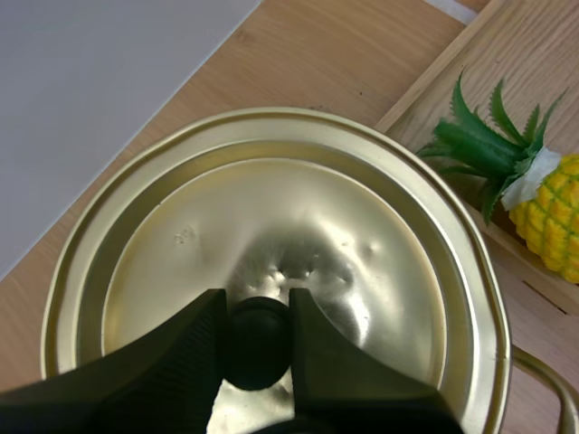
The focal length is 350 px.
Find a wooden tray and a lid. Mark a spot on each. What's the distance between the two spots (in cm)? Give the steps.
Wooden tray: pixel (521, 41), depth: about 23.7 cm
Lid: pixel (266, 202), depth: about 14.1 cm
Difference in the image plane: about 20.1 cm
Depth difference = 23.7 - 14.1 = 9.6 cm
Straight-line distance = sqrt(difference in the image plane^2 + depth difference^2) = sqrt(20.1^2 + 9.6^2) = 22.3 cm
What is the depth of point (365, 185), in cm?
13.8
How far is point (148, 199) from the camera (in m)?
0.142
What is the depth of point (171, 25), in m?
0.297
